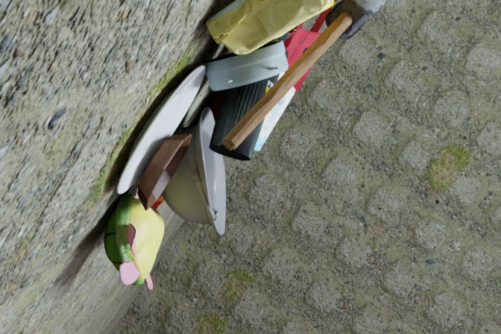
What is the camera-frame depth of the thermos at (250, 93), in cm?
112.7
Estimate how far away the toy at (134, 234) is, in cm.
107.7
